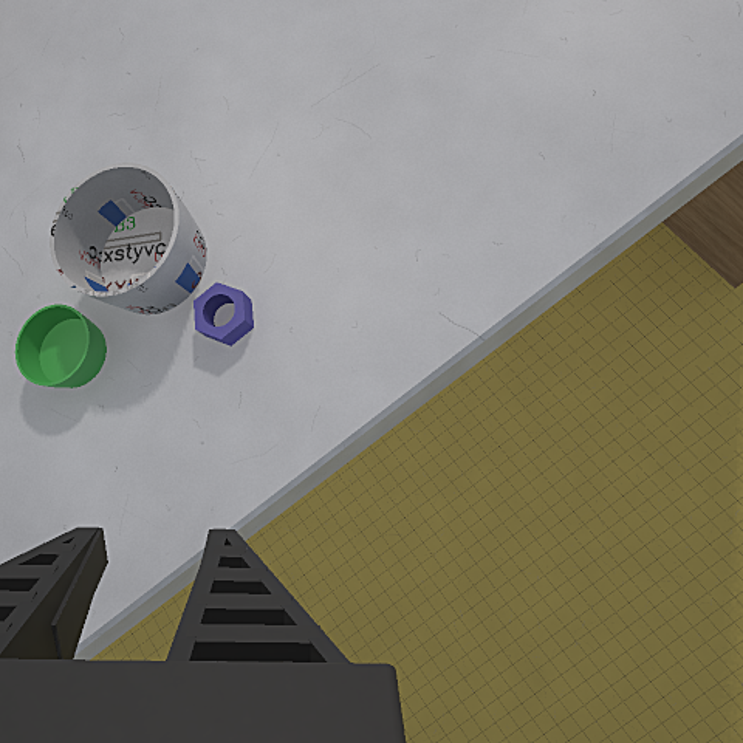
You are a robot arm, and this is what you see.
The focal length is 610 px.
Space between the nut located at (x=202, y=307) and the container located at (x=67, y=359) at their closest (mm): 40
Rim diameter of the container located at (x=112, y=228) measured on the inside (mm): 47
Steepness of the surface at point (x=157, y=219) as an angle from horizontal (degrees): 0
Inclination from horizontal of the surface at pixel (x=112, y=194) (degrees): 84
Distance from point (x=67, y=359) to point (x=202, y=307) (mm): 61
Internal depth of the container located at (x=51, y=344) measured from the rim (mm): 11
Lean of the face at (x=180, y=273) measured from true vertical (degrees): 6
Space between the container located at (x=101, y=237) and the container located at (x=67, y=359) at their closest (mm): 9
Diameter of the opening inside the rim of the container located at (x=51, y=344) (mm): 30
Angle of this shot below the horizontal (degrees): 75
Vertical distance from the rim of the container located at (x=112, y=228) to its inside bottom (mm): 26
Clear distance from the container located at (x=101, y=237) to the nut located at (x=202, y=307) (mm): 8
